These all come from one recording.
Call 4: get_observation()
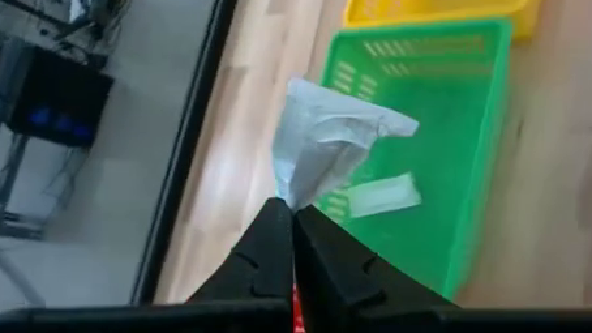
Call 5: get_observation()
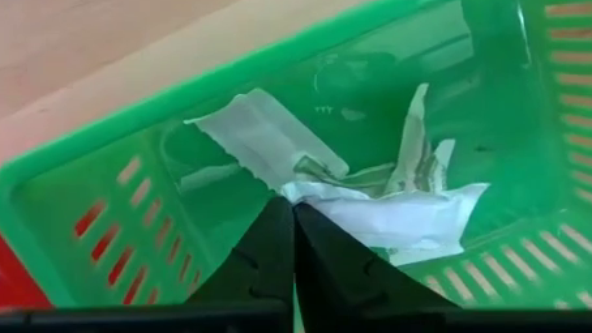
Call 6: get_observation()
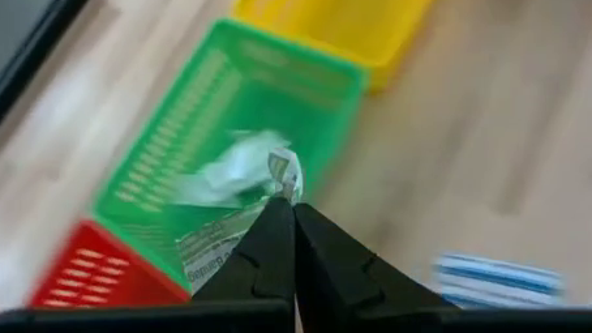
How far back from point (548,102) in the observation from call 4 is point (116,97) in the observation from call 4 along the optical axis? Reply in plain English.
Point (116,97) in the observation from call 4 sits deeper in the scene than point (548,102) in the observation from call 4, by 2.23m.
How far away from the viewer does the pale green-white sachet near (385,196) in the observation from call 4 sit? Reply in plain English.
The estimated depth of the pale green-white sachet near (385,196) in the observation from call 4 from the camera is 0.29m.
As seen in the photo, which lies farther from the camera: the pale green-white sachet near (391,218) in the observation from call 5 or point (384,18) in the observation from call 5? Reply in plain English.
Comparing the pale green-white sachet near (391,218) in the observation from call 5 with point (384,18) in the observation from call 5, the object at greater depth is the pale green-white sachet near (391,218) in the observation from call 5.
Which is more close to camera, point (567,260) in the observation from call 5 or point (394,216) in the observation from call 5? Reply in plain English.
In the comparison between point (567,260) in the observation from call 5 and point (394,216) in the observation from call 5, the closer to the camera is point (394,216) in the observation from call 5.
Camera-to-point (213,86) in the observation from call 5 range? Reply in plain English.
Point (213,86) in the observation from call 5 has a depth from the camera of 0.07m.
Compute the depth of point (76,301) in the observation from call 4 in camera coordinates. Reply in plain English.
From where the picture was taken, point (76,301) in the observation from call 4 is about 2.20m away.
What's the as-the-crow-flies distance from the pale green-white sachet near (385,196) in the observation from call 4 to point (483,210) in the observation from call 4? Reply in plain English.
The distance of the pale green-white sachet near (385,196) in the observation from call 4 from point (483,210) in the observation from call 4 is about 0.06m.
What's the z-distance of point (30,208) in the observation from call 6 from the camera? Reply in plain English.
The scene depth at point (30,208) in the observation from call 6 is 0.33m.
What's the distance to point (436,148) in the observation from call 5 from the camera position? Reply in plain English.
From the lens, point (436,148) in the observation from call 5 is about 0.14m away.
